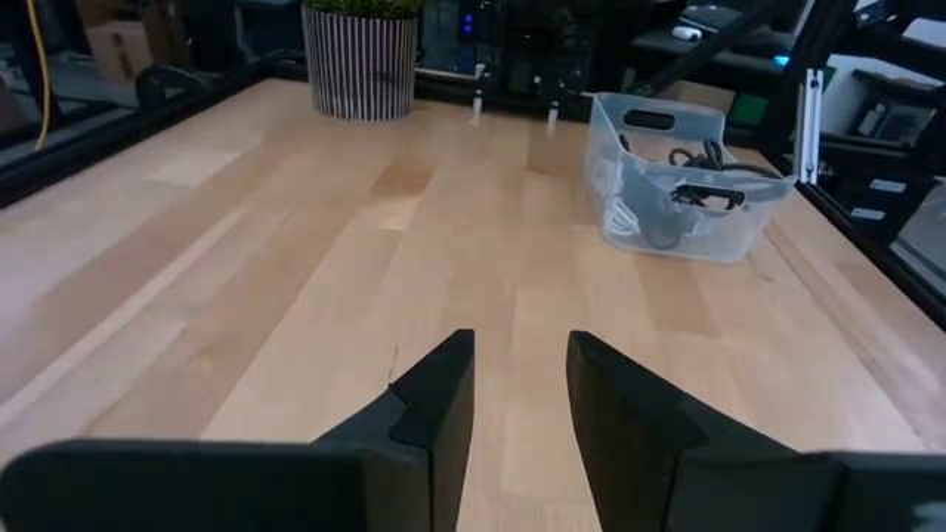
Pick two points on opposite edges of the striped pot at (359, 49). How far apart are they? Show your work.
Physical size ≈ 12.7 cm
Opposite edges: (308, 60), (414, 68)
Size in pixels = √((414 - 308)² + (68 - 60)²) = 106 px
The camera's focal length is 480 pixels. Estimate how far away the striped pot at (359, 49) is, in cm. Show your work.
Distance from the camera = focal length · physical size / size in pixels = 480 · 12.7 / 106 = 57.5 cm
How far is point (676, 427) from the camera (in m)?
0.06
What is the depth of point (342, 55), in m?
0.55
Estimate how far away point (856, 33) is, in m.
0.68
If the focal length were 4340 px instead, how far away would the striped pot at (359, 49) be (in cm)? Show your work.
Distance from the camera = focal length · physical size / size in pixels = 4340 · 12.7 / 106 = 520.0 cm
